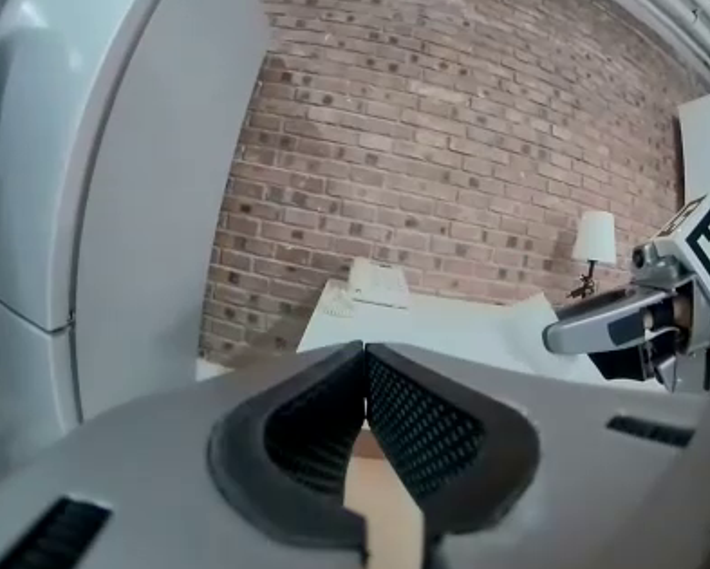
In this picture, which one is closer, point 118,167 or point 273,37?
point 118,167

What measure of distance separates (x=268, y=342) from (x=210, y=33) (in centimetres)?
87.9

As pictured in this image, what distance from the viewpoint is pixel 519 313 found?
0.726ft

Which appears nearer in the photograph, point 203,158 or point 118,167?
point 118,167

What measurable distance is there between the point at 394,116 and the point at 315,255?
52.8 cm

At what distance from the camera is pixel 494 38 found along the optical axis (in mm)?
709

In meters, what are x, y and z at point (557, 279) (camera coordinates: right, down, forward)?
(0.769, 0.015, 0.919)

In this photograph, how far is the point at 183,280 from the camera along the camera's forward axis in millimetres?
645

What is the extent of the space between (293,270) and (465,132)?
74.1cm

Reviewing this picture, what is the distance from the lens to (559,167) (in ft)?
2.726

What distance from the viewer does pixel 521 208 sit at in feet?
2.809

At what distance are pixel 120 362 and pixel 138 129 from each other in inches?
16.94

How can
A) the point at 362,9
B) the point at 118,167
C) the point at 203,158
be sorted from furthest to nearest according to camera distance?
the point at 362,9, the point at 203,158, the point at 118,167

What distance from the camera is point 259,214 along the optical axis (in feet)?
2.689

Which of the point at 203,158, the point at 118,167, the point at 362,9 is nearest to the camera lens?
the point at 118,167

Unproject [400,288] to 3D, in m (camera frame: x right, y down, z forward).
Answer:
(0.117, 0.011, 0.716)

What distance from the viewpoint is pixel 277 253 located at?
848 mm

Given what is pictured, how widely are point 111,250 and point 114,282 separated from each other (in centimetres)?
6.2

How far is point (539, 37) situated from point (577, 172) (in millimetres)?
617

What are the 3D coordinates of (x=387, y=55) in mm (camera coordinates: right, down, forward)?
(114, -777, 719)

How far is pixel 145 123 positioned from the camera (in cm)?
33.5

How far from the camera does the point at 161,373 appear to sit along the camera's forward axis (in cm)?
62.5

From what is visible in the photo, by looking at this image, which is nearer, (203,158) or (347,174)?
(203,158)
